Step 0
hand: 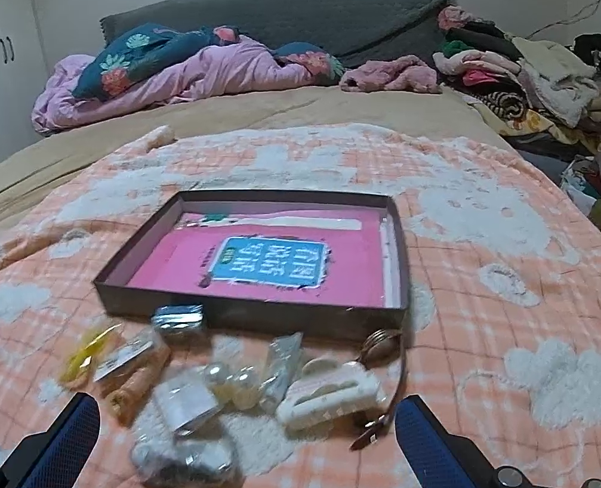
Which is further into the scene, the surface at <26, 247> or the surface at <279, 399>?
surface at <26, 247>

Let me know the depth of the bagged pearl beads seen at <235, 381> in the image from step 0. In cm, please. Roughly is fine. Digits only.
25

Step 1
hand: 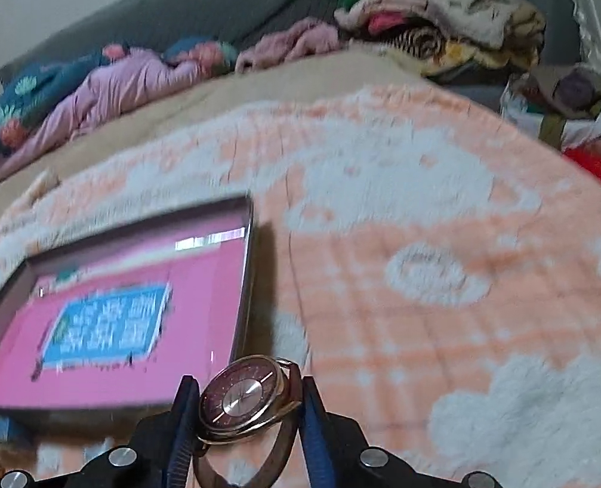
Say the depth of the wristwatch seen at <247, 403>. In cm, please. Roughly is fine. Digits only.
10

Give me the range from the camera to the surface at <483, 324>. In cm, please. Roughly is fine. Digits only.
21

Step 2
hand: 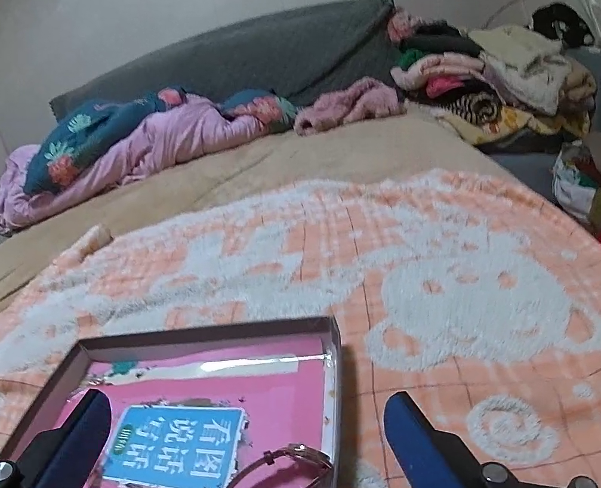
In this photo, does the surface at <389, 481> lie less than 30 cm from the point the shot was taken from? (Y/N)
Y.

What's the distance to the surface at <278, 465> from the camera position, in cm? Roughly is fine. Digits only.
23

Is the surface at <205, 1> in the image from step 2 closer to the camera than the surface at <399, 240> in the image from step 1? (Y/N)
N.

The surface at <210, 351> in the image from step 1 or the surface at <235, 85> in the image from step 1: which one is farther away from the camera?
surface at <235, 85> in the image from step 1

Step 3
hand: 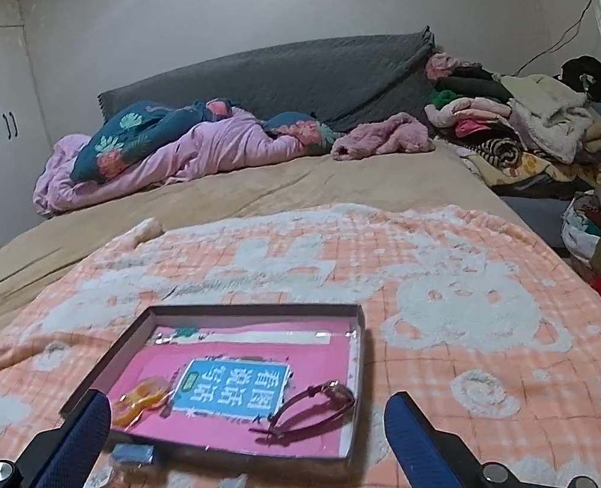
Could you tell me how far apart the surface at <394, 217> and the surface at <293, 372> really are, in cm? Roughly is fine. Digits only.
48

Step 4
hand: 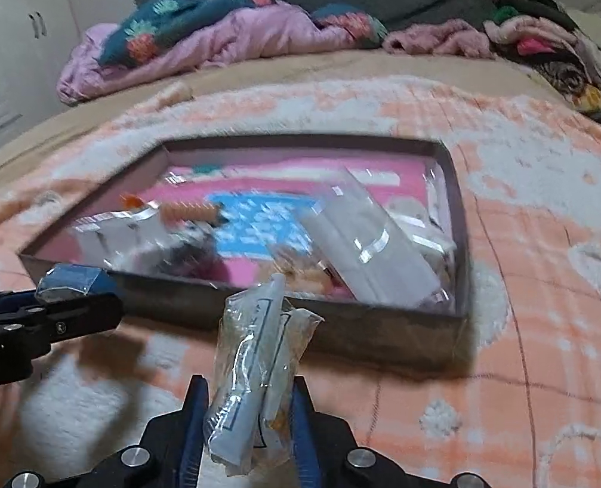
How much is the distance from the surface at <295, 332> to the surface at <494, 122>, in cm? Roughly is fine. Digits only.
52

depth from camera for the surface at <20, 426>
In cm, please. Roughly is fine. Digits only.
15

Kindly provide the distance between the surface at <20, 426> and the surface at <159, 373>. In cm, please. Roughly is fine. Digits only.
10

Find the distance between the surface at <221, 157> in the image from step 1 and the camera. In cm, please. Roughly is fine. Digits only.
56

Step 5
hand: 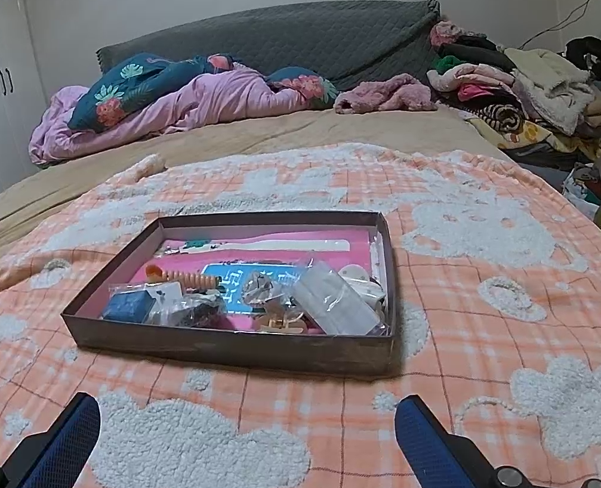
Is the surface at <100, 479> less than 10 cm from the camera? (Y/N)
N.

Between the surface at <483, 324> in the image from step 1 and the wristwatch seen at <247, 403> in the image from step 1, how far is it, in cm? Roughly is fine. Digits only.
17

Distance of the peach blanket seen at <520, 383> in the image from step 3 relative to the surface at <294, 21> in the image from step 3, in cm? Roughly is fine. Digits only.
228

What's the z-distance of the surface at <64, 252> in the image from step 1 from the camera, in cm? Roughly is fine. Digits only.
37

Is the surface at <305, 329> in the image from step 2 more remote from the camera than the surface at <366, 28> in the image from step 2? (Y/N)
N.

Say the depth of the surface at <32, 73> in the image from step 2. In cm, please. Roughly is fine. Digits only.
193

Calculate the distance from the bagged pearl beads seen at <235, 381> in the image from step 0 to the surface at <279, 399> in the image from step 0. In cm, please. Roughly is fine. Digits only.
4

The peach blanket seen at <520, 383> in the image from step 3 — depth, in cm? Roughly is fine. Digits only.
32

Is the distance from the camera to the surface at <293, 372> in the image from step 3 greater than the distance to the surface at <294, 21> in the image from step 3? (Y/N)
N.

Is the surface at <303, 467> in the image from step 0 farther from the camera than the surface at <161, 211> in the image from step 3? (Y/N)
N.

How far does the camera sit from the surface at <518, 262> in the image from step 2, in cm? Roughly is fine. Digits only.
38

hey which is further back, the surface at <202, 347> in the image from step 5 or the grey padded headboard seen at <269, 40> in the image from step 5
grey padded headboard seen at <269, 40> in the image from step 5

